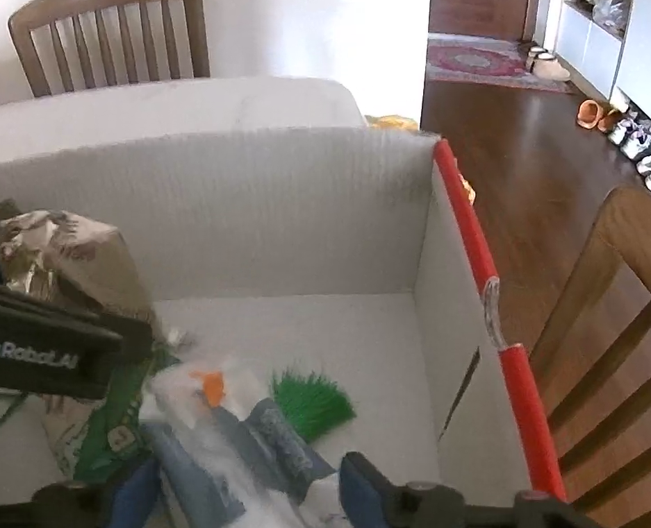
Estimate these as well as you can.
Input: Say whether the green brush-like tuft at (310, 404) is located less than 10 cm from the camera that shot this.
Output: No
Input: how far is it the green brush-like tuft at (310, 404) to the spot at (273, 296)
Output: Best guess: 7.9 cm.
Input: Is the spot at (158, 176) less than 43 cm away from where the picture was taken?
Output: Yes
